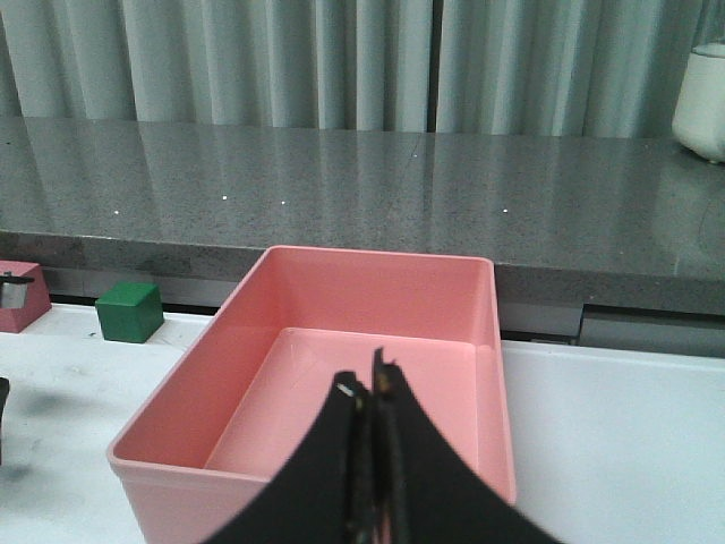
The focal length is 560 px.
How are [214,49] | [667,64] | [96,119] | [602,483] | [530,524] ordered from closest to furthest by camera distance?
[530,524], [602,483], [667,64], [214,49], [96,119]

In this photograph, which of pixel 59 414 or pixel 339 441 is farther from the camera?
pixel 59 414

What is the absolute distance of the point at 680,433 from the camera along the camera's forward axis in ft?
1.599

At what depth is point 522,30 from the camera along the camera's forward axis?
1064mm

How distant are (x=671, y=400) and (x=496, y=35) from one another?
0.798 metres

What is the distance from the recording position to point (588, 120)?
44.96 inches

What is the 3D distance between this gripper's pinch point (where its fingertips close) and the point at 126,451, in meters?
0.291

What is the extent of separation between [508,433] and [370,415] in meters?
0.279

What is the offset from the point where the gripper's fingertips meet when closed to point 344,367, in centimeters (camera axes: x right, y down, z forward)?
(-1.7, 7.9, 45.0)

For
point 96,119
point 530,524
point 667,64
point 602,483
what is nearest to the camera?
point 530,524

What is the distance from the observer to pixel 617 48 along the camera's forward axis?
1.067m

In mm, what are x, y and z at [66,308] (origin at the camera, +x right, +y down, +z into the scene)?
(-361, 61, 693)

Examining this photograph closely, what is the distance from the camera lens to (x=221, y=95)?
4.022 feet

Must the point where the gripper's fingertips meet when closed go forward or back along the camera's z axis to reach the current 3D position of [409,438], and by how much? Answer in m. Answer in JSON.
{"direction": "back", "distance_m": 0.031}

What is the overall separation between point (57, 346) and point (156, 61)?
81.7cm

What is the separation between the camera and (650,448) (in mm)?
473

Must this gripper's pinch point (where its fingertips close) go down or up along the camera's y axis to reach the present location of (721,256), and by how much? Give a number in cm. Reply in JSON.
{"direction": "up", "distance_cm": 3.4}

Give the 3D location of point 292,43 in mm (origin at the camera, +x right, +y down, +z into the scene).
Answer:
(-138, -449, 1169)

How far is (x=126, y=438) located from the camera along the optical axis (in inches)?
13.81

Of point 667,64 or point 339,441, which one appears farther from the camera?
point 667,64

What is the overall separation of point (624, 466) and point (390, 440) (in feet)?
1.467

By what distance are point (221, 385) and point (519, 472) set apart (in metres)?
0.256

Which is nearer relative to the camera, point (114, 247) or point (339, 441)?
point (339, 441)

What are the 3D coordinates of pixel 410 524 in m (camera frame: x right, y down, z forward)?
(0.006, 0.030, 0.064)

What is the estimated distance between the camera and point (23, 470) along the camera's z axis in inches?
18.12

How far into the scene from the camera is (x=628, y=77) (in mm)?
1075

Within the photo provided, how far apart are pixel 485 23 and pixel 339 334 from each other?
77.2cm
